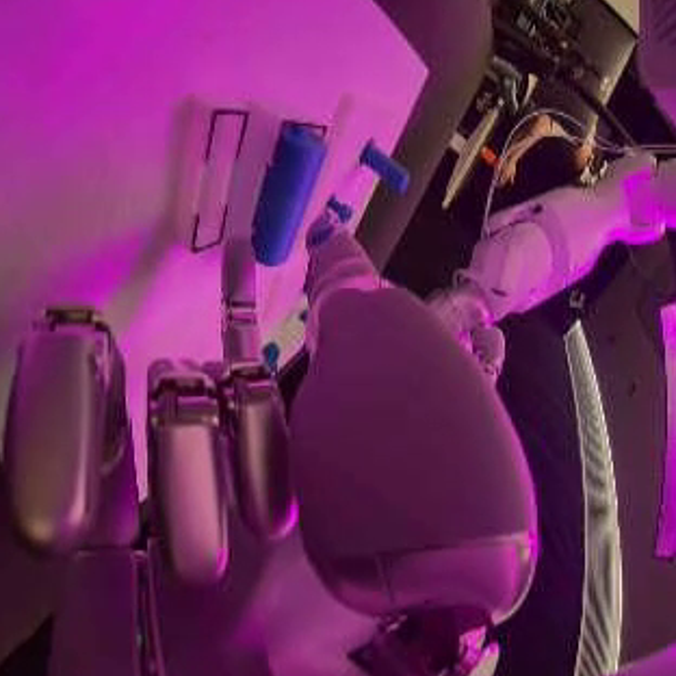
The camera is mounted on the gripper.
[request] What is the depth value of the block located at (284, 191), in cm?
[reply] roughly 13.4 cm
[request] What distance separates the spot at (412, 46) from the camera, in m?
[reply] roughly 0.203 m
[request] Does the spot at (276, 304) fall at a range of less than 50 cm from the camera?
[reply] yep
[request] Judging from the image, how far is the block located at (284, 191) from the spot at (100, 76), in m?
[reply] roughly 0.091 m
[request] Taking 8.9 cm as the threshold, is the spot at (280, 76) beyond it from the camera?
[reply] yep
